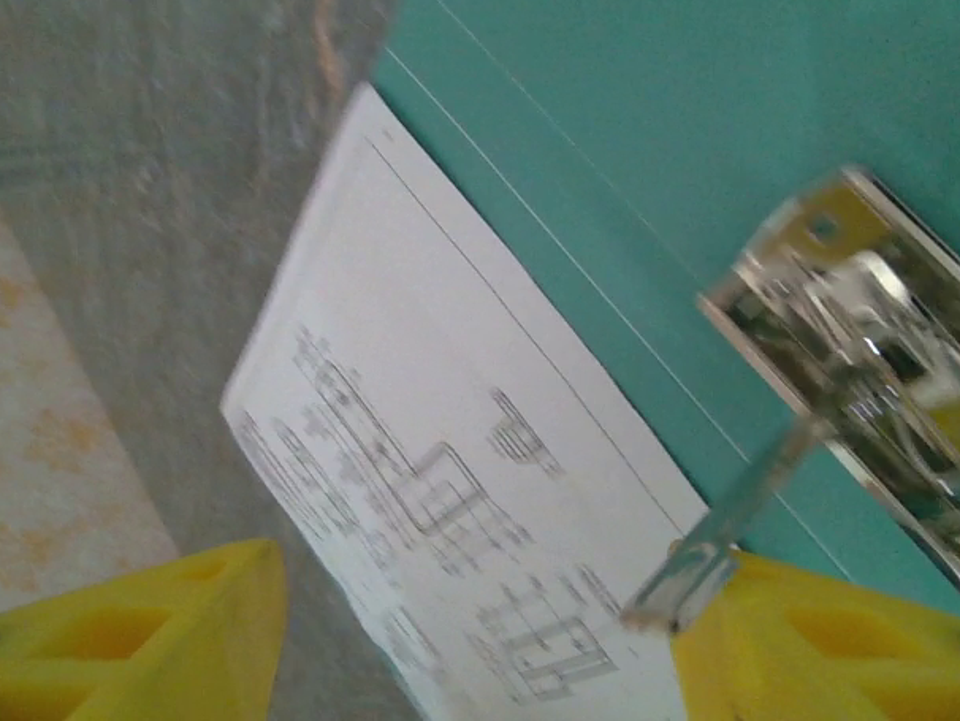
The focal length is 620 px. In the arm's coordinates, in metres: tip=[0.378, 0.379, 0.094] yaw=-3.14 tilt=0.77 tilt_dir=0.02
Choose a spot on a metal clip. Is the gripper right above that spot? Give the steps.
Metal clip: pixel (848, 317)
Going straight down, the gripper lands at: (691, 393)
Gap right in the image ≈ 0.026 m
Gap up in the image ≈ 0.028 m
Image right, in the arm's axes = (cos(yaw), sin(yaw)) = (cos(-3.14), sin(-3.14)) = (-1.000, -0.002)
Image up, in the arm's axes = (-sin(yaw), cos(yaw)) = (0.002, -1.000)
Move = gap right × image right + gap up × image up = 0.026 × (-1.000, -0.002) + 0.028 × (0.002, -1.000) = (-0.026, -0.028) m
Target = tip + move = (0.378, 0.379) + (-0.026, -0.028) = (0.352, 0.351) m
Distance to move = √((-0.026)² + (-0.028)²) = 0.038 m
Lined up (within 0.02 m)? 0.038 ≥ 0.02, so no
